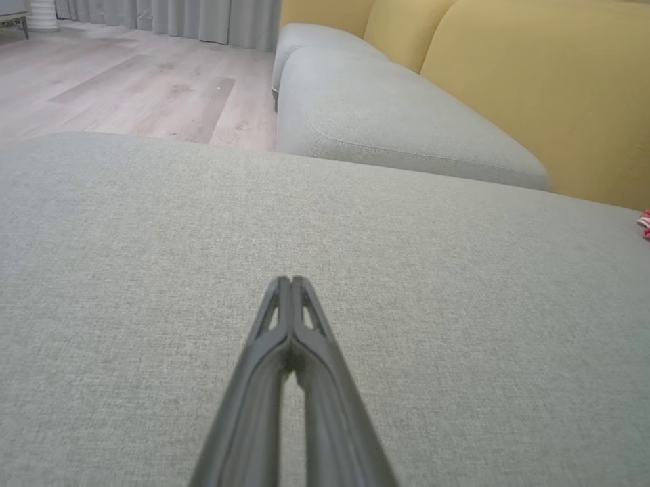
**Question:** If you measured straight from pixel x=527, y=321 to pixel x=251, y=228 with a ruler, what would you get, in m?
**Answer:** 0.216

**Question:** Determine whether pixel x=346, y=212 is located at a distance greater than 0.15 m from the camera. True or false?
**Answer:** true

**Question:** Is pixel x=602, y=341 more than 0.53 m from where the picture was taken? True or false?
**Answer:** false

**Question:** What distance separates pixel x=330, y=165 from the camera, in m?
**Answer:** 0.424

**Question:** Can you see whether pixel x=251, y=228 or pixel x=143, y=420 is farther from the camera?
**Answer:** pixel x=251, y=228

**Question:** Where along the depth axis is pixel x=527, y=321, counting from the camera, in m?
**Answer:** 0.248

